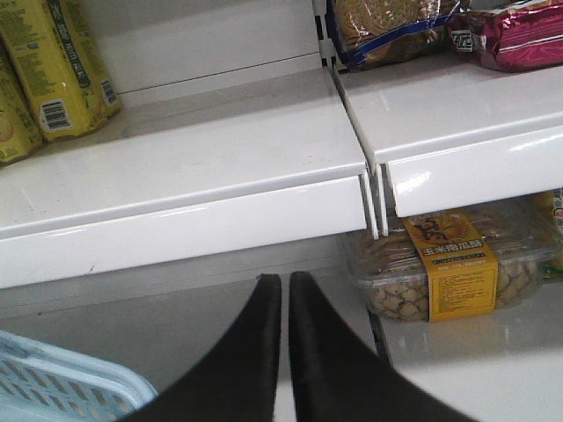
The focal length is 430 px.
- The orange label at (449, 263) right of the gripper?
- Yep.
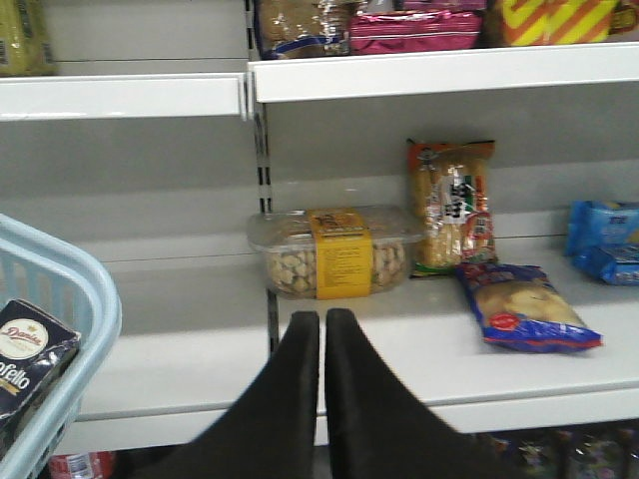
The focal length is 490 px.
- The cookies at (29, 361) right of the gripper?
- Nope.
